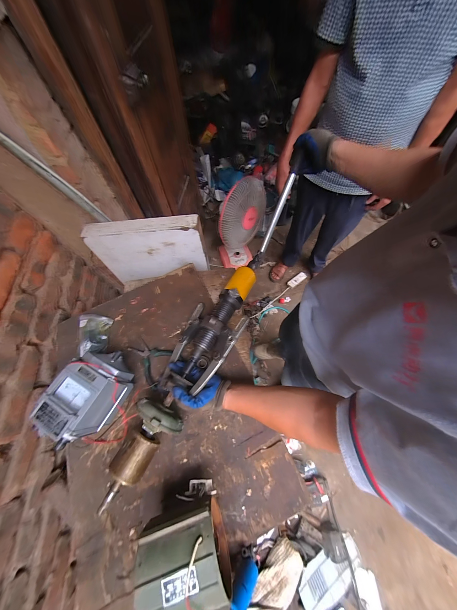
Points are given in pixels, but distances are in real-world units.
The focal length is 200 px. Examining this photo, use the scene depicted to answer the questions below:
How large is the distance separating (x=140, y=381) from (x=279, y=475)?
39.9cm

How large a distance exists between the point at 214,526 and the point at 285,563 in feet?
0.505

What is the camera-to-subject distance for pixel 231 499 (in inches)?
16.76

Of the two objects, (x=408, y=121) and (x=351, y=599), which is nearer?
(x=408, y=121)

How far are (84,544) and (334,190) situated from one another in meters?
1.250

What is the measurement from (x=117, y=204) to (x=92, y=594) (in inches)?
42.17

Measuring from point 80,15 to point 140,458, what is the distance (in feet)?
3.669

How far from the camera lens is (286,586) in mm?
373

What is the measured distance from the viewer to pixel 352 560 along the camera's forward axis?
0.947 meters

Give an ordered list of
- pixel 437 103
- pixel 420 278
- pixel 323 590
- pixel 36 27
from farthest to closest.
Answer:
pixel 323 590, pixel 437 103, pixel 36 27, pixel 420 278

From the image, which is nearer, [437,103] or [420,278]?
[420,278]

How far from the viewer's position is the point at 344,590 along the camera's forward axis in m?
0.903

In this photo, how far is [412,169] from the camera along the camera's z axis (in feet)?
1.256

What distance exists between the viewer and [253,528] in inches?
15.95

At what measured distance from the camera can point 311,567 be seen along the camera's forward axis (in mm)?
911

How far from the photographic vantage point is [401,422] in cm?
19.5

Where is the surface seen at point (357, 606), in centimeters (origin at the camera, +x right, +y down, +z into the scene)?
(58.3, 136.2, 89.8)

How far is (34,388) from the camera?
57.5 centimetres

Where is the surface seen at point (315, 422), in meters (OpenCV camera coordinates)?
(0.140, 0.188, 0.319)

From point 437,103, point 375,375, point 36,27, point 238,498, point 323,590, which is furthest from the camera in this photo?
point 323,590

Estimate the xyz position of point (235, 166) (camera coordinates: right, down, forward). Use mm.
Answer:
(51, -1166, 1663)

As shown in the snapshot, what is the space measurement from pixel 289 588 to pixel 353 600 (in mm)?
1072

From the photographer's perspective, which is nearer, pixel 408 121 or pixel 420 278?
pixel 420 278
